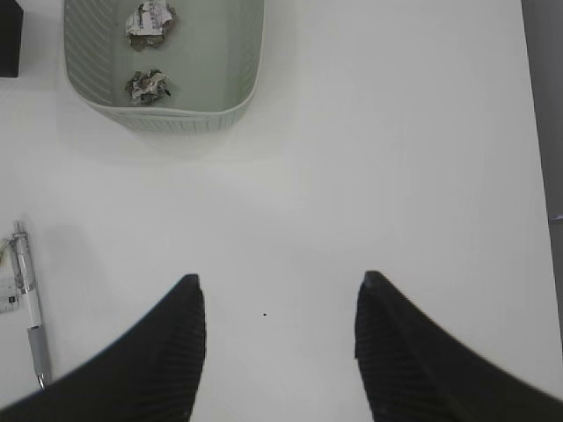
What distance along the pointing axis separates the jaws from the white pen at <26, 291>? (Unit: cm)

Something like 22.0 cm.

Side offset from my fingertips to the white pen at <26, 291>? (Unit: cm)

I'd say 21.8 cm to the left.

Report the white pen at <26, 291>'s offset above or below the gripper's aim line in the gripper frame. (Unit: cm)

Jog 16.3 cm down.

